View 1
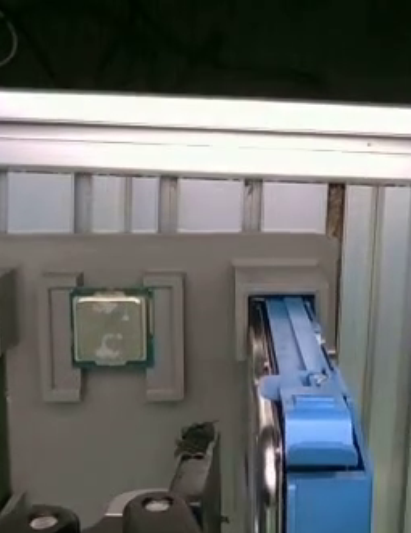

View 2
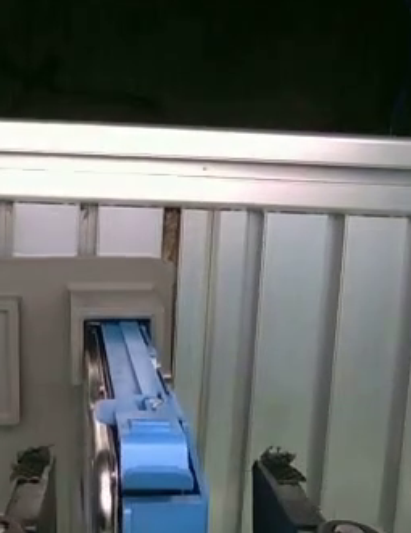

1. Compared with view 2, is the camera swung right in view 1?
No
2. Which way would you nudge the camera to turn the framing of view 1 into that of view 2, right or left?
Right
